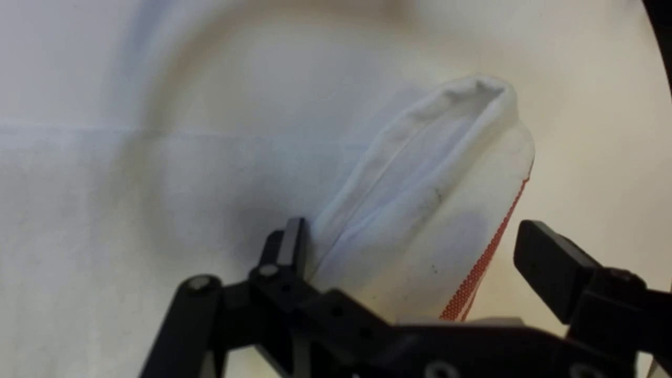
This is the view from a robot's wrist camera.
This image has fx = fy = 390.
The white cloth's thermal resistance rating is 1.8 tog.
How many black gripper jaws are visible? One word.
Two

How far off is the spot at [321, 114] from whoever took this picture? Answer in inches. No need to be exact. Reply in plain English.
The camera is 6 inches from the spot at [321, 114].

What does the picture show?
A close-up of a folded white cloth with a red stripe on a pale surface, with black gripper jaws at the bottom.

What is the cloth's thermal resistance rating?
1.8 tog

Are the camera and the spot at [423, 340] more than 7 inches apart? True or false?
false

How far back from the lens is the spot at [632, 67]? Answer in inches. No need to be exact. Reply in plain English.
Depth: 9 inches.

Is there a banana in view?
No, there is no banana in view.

